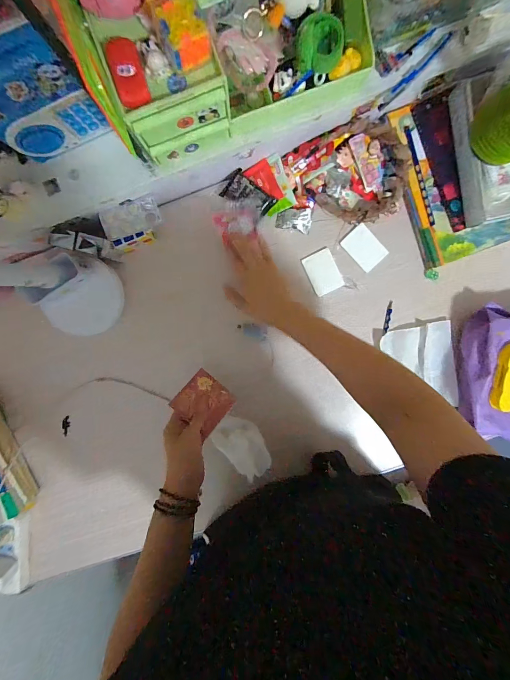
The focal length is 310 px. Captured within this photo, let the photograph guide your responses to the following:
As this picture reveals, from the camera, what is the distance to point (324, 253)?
0.538 metres

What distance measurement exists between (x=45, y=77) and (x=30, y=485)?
2.004 feet

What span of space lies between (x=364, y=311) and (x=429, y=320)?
0.116 m

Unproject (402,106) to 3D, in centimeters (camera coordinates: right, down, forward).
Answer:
(23.3, -37.0, 49.3)

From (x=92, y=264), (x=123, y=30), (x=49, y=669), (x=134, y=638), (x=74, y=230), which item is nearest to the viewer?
(x=123, y=30)

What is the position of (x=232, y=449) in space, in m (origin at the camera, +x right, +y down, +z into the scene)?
(-0.041, 0.198, 0.562)

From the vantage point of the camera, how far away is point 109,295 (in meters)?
0.549

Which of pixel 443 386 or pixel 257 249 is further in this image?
pixel 443 386

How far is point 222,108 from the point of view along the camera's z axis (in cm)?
33.9

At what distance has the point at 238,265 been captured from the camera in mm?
487

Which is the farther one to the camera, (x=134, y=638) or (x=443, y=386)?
(x=443, y=386)

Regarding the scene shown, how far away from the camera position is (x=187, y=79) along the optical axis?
310 mm

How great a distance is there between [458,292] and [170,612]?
2.119ft

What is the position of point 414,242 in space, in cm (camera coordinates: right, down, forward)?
(27.3, -16.7, 53.2)

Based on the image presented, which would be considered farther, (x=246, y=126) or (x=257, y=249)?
(x=257, y=249)

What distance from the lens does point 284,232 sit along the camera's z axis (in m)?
0.533

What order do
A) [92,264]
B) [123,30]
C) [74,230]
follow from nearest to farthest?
[123,30], [74,230], [92,264]

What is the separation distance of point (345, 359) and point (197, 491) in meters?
0.278

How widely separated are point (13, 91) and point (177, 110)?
0.148 meters

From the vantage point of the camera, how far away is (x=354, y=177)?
51.1cm

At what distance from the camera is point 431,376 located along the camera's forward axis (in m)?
0.565

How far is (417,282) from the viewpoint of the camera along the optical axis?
54.5cm

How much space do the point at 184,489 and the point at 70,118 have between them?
18.83 inches
